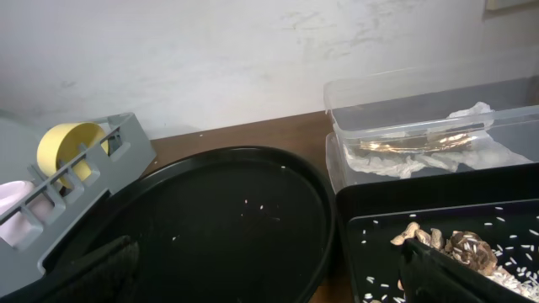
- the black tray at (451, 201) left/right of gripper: Right.
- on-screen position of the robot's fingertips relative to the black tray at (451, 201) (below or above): Below.
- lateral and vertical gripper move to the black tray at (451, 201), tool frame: 20.3 cm to the right / 10.5 cm down.
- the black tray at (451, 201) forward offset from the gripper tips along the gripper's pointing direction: 18.0 cm.
